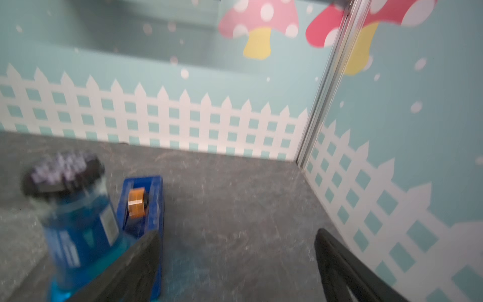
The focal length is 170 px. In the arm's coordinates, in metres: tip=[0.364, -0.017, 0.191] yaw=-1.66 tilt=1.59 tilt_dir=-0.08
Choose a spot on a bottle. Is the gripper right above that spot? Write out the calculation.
Bottle: at (78, 224)
Spot straight below the gripper: below the picture
Error right in the picture: about -0.095 m
Error up in the picture: about 0.006 m
Picture right, in the arm's axes = (cos(yaw), sin(yaw)) = (cos(-1.66), sin(-1.66)) = (-0.089, -0.996)
Picture up, in the arm's axes = (-sin(yaw), cos(yaw)) = (0.996, -0.089)
Move = error right * picture right + error up * picture up = -0.095 * (-0.089, -0.996) + 0.006 * (0.996, -0.089) = (0.014, 0.094) m
Goal = tip + move = (0.364, -0.017) + (0.014, 0.094) = (0.378, 0.077) m
Distance to move = sqrt(0.014^2 + 0.094^2) = 0.095 m
Lined up (within 0.02 m)? 0.095 >= 0.02, so no
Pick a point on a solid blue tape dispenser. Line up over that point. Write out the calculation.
Solid blue tape dispenser: at (156, 201)
Spot straight below the gripper: below the picture
Error right in the picture: about -0.110 m
Error up in the picture: about 0.133 m
Picture right, in the arm's axes = (cos(yaw), sin(yaw)) = (cos(-1.66), sin(-1.66)) = (-0.089, -0.996)
Picture up, in the arm's axes = (-sin(yaw), cos(yaw)) = (0.996, -0.089)
Move = error right * picture right + error up * picture up = -0.110 * (-0.089, -0.996) + 0.133 * (0.996, -0.089) = (0.142, 0.098) m
Goal = tip + move = (0.364, -0.017) + (0.142, 0.098) = (0.506, 0.081) m
Distance to move = sqrt(0.142^2 + 0.098^2) = 0.173 m
Lined up to begin with (within 0.02 m)? 0.173 >= 0.02, so no
